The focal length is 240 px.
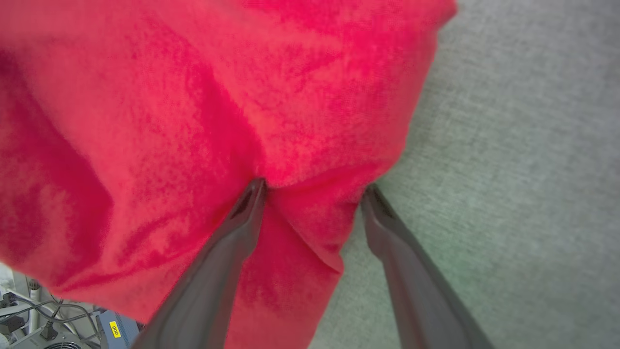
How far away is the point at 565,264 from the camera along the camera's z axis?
0.229ft

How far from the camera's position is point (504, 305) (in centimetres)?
7.9

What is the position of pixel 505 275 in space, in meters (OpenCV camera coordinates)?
(0.066, 0.034, 0.076)

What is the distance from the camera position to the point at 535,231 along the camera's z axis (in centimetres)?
7.0

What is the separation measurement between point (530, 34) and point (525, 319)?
0.093 meters

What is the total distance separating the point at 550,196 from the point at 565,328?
5.3cm

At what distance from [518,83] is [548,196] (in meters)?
0.034

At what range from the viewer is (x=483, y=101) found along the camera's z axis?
7.1 centimetres

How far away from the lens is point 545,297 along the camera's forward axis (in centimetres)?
7.5

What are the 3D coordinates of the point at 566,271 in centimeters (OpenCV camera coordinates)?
(8.3, 3.2, 7.0)

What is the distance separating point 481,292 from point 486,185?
0.126ft

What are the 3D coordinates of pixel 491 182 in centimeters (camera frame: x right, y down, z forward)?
(5.9, 0.3, 7.4)

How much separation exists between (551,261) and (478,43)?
72 millimetres

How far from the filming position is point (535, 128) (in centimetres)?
6.6

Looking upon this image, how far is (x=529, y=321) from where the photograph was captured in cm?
7.9

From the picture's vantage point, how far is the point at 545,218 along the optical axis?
6.8 centimetres

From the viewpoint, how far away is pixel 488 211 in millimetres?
75
